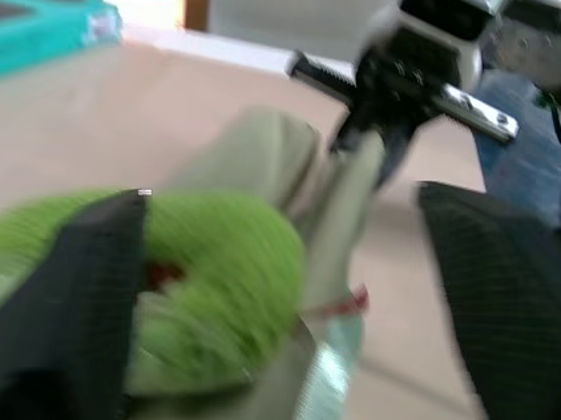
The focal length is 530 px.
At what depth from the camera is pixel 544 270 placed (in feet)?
0.229

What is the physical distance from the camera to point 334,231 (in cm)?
17.4

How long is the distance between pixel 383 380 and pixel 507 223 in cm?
23.9

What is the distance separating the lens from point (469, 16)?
0.765ft

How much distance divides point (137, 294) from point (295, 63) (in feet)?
0.758

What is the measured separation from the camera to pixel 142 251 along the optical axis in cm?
9.4

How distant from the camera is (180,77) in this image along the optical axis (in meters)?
0.582

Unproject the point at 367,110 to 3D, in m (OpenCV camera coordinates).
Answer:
(0.045, -0.051, 0.269)

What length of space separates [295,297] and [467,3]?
0.561ft

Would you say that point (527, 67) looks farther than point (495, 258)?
Yes

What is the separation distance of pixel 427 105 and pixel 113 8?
50.6 centimetres

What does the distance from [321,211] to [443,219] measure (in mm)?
96

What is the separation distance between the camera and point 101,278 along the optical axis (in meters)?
0.071

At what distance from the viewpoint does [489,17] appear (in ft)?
0.758

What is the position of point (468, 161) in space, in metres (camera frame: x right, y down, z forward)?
(0.175, -0.046, 0.497)

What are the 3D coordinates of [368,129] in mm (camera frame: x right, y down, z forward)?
(45, -41, 265)

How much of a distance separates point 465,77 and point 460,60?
0.011 m

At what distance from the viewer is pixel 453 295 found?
0.087m

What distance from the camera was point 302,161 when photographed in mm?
214

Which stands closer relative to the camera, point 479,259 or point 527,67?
point 479,259
